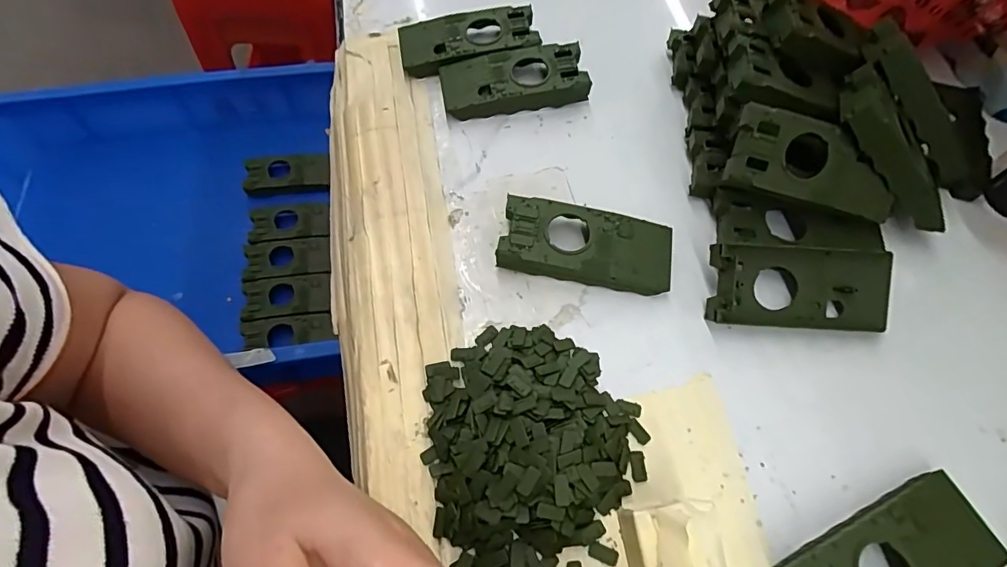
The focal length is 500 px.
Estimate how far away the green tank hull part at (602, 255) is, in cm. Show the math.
Edge pixels: (499, 237), (671, 269)
True size ≈ 10.8 cm
Size in pixels = sqrt((671 - 499)^2 + (269 - 237)^2) = 175 px
Depth = focal length * true size / size in pixels = 500 * 10.8 / 175 = 30.9 cm
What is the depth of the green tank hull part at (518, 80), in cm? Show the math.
Edge pixels: (442, 94), (586, 72)
True size ≈ 10.8 cm
Size in pixels = sqrt((586 - 442)^2 + (94 - 72)^2) = 146 px
Depth = focal length * true size / size in pixels = 500 * 10.8 / 146 = 37.0 cm
